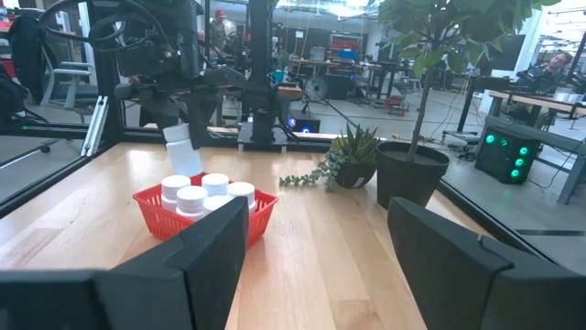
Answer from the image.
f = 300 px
Quick one: depth of the surface at x=560, y=17?
337 centimetres
What's the straight distance from the surface at x=446, y=137 over to the basket seen at x=161, y=222?
411 centimetres
Identify the one closer to the camera: the surface at x=540, y=32 or the basket seen at x=161, y=222.
the basket seen at x=161, y=222
